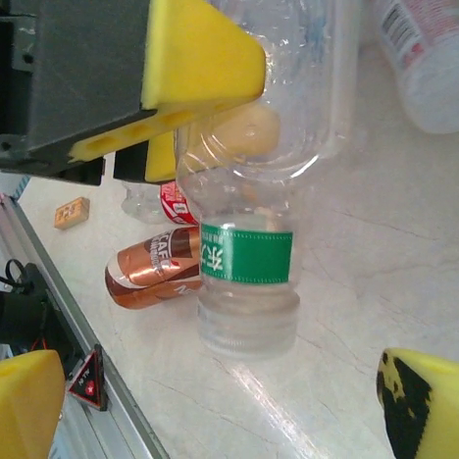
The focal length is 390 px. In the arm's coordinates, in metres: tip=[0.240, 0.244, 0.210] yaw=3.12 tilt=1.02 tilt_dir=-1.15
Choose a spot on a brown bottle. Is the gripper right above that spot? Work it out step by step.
Brown bottle: at (155, 272)
Spot straight below the gripper: (399, 383)
Gap right in the picture ≈ -0.164 m
Gap up in the picture ≈ 0.090 m
Picture right, in the arm's axes = (cos(yaw), sin(yaw)) = (cos(3.12), sin(3.12)) = (-1.000, 0.022)
Picture up, in the arm's axes = (-sin(yaw), cos(yaw)) = (-0.022, -1.000)
Move = gap right · picture right + gap up · picture up = -0.164 · (-1.000, 0.022) + 0.090 · (-0.022, -1.000) = (0.162, -0.094) m
Goal = tip + move = (0.240, 0.244) + (0.162, -0.094) = (0.402, 0.150) m
Length of the move = √(0.162² + (-0.094)²) = 0.187 m
Lined up (within 0.02 m)? 0.187 ≥ 0.02, so no
